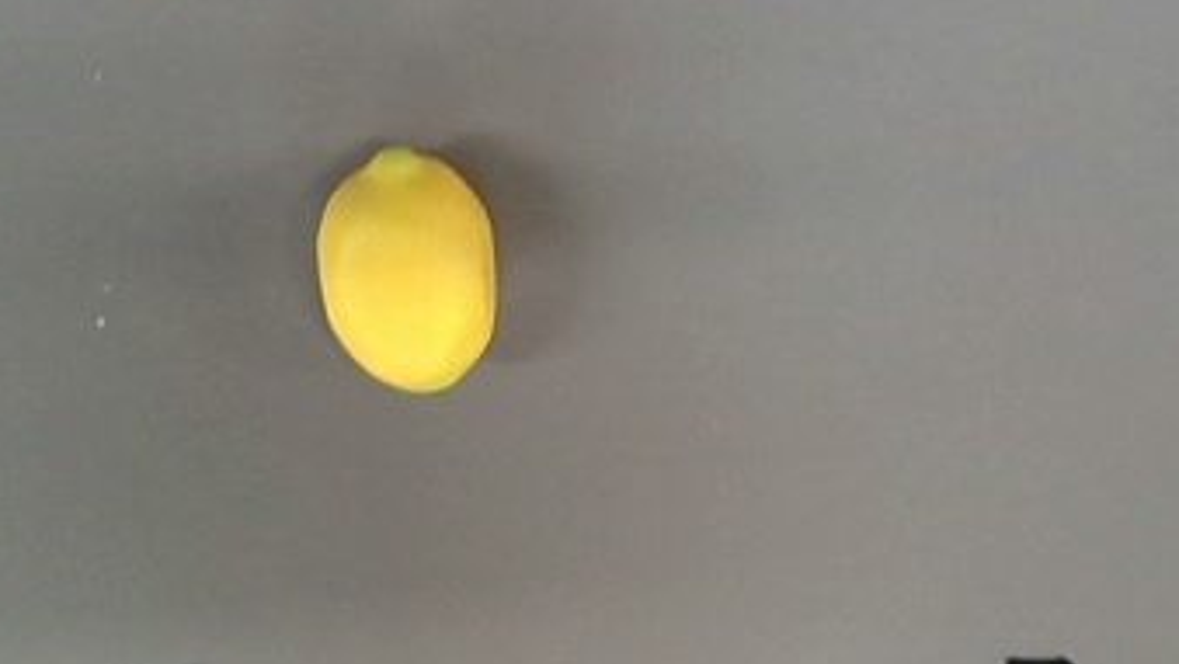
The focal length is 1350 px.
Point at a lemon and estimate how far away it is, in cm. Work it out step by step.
Pixel: (405, 241)
Edges: (406, 147), (406, 387)
Apparent size = 387 - 147 = 240 px
True size ~ 8.5 cm
Distance = focal length * true size / apparent size = 1350 * 8.5 / 240 = 47.8 cm
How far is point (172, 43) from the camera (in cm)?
49.0
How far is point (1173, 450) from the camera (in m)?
0.548
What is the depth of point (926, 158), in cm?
50.8
